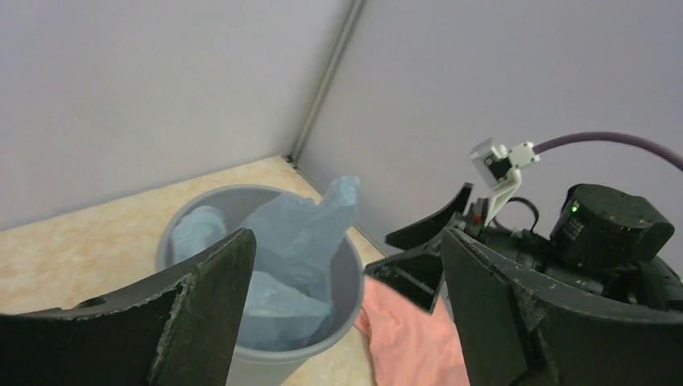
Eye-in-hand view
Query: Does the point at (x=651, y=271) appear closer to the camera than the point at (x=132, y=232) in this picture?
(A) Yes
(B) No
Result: A
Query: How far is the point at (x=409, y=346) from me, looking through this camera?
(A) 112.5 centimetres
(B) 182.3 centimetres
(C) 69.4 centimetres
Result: C
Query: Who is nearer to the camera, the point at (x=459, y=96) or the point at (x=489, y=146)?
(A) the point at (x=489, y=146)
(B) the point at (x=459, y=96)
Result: A
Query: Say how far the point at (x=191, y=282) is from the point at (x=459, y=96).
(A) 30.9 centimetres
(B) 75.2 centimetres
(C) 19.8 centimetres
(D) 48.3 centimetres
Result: B
